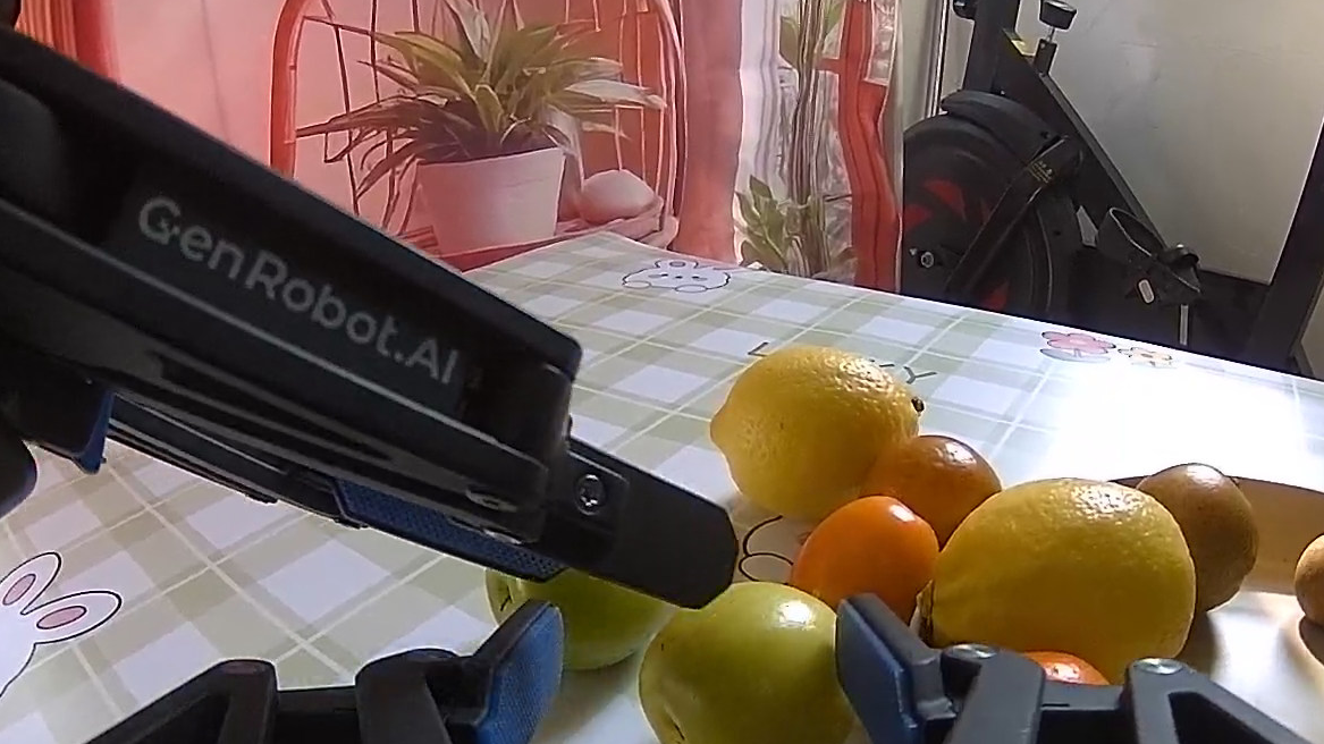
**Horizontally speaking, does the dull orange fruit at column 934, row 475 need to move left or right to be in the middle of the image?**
left

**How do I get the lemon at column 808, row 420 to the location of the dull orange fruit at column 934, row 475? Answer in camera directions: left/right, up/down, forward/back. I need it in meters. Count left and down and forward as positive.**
[-0.031, +0.015, -0.021]

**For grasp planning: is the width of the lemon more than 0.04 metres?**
yes

